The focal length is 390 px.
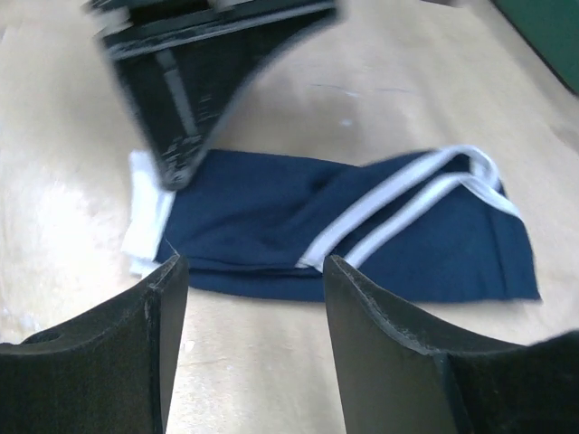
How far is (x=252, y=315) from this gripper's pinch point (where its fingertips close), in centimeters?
7.9

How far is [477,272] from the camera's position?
0.235 m

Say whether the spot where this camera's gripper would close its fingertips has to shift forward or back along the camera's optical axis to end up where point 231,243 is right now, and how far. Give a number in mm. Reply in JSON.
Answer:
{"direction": "forward", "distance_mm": 68}

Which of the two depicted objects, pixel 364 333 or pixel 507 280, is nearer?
pixel 364 333

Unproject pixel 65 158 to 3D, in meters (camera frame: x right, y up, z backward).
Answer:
(-0.134, 0.035, -0.226)

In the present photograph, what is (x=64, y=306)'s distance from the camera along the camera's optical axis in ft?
0.673

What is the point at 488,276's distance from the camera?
0.236 meters

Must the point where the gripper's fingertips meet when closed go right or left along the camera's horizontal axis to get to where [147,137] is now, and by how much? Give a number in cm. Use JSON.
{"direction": "left", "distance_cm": 5.6}

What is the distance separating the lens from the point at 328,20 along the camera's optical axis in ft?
0.539

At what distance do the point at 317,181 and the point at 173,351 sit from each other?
0.140 m

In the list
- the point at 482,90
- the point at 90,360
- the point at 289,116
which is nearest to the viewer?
the point at 90,360

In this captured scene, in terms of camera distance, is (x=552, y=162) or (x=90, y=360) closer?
(x=90, y=360)

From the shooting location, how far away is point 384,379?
3.08 inches

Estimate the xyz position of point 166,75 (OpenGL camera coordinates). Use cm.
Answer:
(-5.3, 6.1, -16.6)

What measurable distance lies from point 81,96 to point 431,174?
219mm

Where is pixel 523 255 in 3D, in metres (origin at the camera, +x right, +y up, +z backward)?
(0.136, -0.023, -0.239)

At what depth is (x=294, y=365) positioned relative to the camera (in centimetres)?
21.4

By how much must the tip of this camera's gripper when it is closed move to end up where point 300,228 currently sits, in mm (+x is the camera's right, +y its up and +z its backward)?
(19, 11, -76)

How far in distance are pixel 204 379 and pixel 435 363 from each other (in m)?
0.177

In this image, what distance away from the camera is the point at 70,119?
23.2 cm

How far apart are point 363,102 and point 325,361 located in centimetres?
16.3

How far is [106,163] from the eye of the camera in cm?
22.8

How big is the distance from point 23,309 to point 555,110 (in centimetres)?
35.6

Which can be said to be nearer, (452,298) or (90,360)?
(90,360)

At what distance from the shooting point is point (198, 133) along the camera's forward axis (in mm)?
193

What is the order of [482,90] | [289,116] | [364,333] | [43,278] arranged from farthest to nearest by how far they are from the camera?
1. [482,90]
2. [289,116]
3. [43,278]
4. [364,333]

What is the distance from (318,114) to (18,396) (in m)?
0.232
